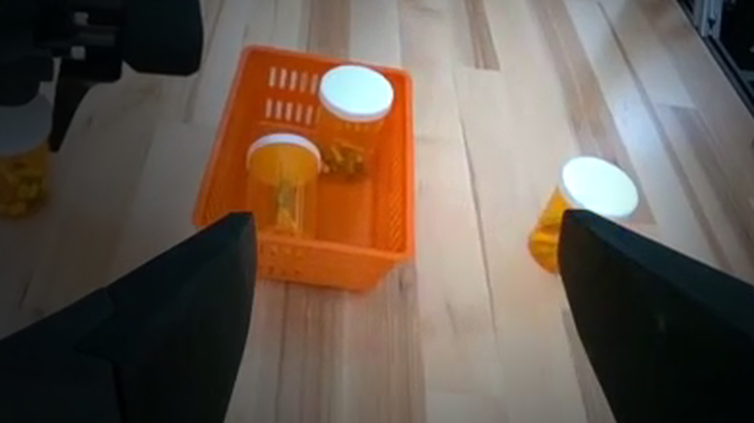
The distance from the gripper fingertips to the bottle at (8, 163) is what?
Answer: 11.1 inches
